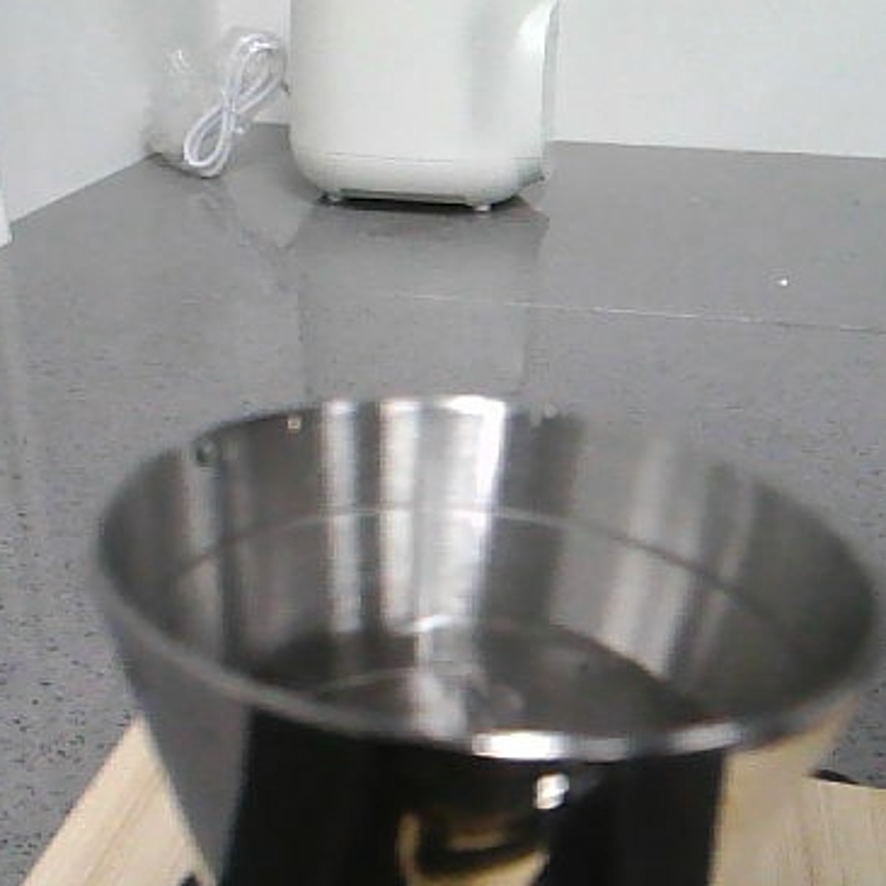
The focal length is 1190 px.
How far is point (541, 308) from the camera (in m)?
0.73
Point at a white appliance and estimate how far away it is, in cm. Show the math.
Pixel: (420, 93)
Endpoints: (291, 101), (550, 101)
Size in the image = 550 - 291 = 259 px
Real size ≈ 20.3 cm
Depth = focal length × real size / size in the image = 1190 × 20.3 / 259 = 93.3 cm
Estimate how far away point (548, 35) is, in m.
0.92
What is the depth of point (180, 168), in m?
1.05
